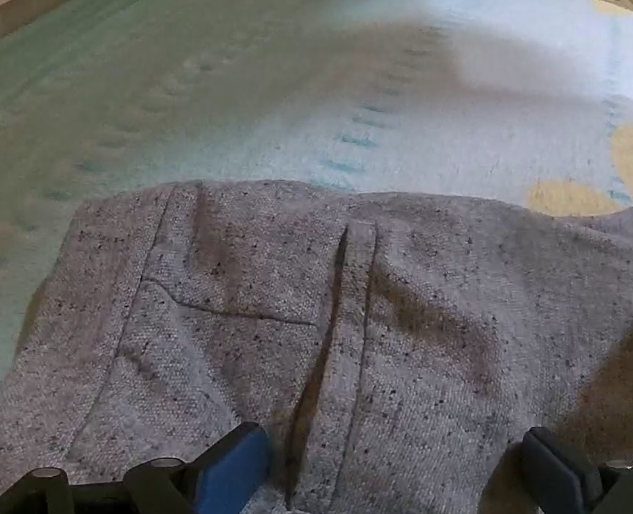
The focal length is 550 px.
Which would the camera see as farther away: the surface at <146, 387> or the bed at <254, 80>? Return JSON.

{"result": "bed at <254, 80>"}

Measure the straight-line distance from the surface at <377, 97> to the speckled grey pants at <327, 322>. Use cm. Return JSON.

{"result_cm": 21.5}

Which of the two, the surface at <361, 205> or the speckled grey pants at <327, 322>, is further from the camera? Return JSON.

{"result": "surface at <361, 205>"}

